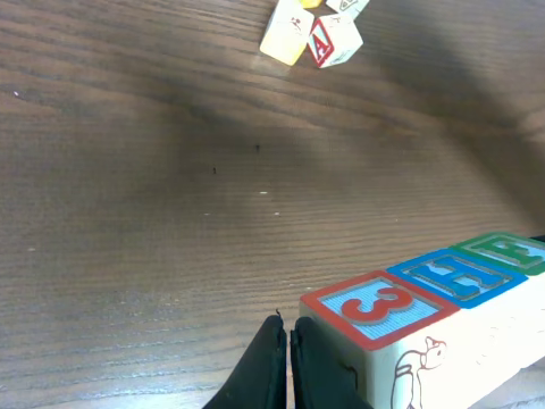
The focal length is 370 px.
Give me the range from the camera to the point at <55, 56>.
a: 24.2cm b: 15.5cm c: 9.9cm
a
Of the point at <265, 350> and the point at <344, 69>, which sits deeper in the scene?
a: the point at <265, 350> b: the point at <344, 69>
b
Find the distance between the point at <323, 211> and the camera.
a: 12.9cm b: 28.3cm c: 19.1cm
b
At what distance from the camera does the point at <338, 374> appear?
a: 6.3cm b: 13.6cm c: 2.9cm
a
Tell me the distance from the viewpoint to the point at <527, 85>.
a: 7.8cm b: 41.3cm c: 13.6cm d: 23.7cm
b
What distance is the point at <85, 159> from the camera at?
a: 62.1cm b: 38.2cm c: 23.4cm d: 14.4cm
c
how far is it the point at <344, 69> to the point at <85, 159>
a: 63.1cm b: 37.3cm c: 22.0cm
c
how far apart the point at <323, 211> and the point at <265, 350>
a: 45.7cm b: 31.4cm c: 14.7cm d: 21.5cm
d
